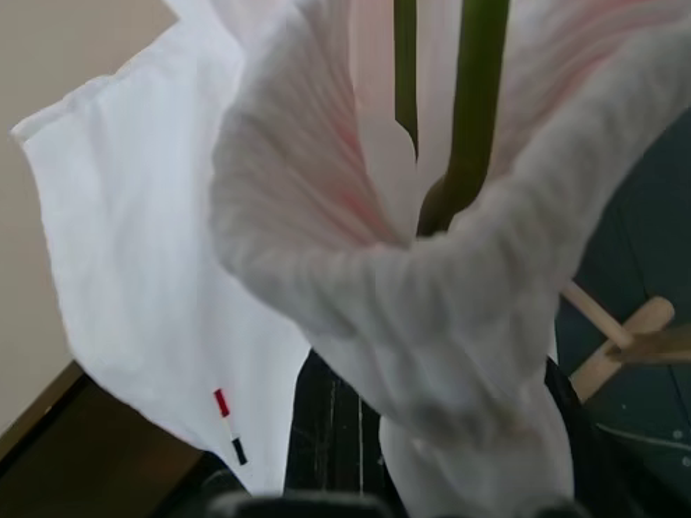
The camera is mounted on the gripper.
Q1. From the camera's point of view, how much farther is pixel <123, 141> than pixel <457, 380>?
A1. About 0.170 meters

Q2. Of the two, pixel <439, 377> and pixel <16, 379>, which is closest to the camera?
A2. Pixel <439, 377>

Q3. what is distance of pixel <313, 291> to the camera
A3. About 0.082 meters

